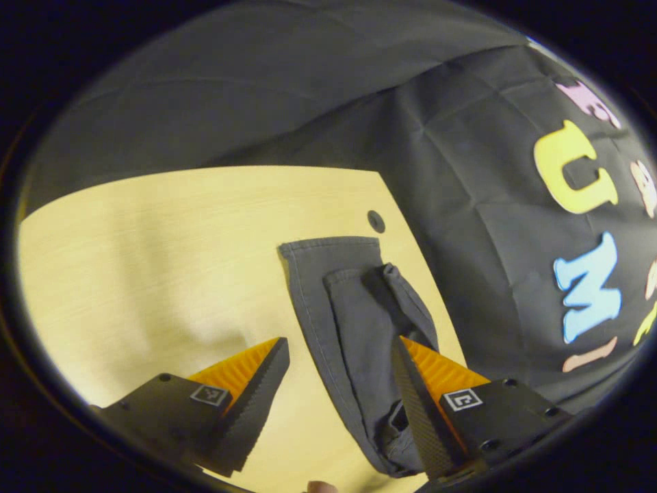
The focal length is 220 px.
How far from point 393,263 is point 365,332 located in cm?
23.2

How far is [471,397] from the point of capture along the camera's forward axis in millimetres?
52

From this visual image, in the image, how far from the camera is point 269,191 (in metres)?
0.375

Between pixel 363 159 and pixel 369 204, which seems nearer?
pixel 369 204

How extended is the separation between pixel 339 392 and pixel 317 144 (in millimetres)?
1287

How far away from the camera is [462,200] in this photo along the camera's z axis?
0.658 m

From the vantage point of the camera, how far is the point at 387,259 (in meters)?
0.498

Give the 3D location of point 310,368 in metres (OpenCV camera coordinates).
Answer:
(-0.030, 0.203, 0.275)

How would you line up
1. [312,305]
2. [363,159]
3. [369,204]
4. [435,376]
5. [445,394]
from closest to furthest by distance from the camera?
1. [445,394]
2. [435,376]
3. [312,305]
4. [369,204]
5. [363,159]

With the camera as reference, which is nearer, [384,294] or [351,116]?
[384,294]

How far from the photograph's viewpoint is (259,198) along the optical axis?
356mm

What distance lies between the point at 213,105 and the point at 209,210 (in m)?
0.643

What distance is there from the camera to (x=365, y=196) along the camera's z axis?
1.829 feet

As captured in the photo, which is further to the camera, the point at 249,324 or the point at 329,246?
the point at 329,246

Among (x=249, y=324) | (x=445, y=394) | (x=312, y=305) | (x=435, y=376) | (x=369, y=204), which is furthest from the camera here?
(x=369, y=204)

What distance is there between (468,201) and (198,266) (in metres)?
0.798

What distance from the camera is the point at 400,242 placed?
0.567 m

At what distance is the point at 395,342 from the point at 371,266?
28.4 centimetres

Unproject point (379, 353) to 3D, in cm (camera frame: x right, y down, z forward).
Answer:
(8.4, 20.6, 32.2)

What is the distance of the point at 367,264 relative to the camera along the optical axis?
41.2cm

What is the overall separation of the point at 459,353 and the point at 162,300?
790mm

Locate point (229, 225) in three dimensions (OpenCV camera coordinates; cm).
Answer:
(-14.9, -3.6, 30.5)

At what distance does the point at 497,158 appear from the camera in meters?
0.538
